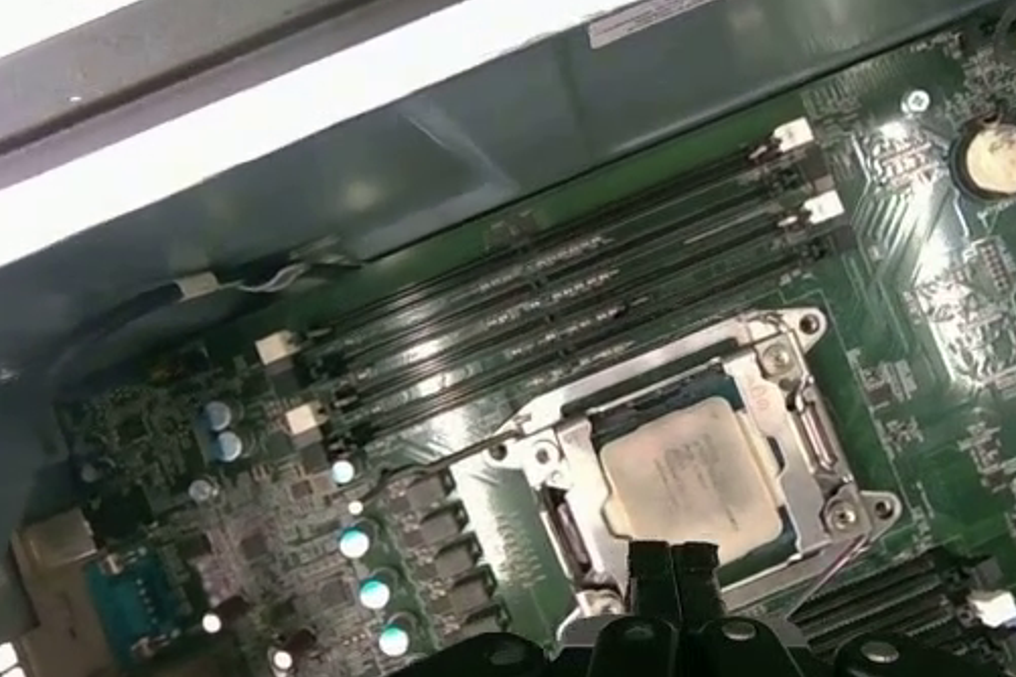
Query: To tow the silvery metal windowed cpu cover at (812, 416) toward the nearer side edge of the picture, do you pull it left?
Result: no
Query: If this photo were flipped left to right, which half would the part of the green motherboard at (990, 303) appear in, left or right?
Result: left
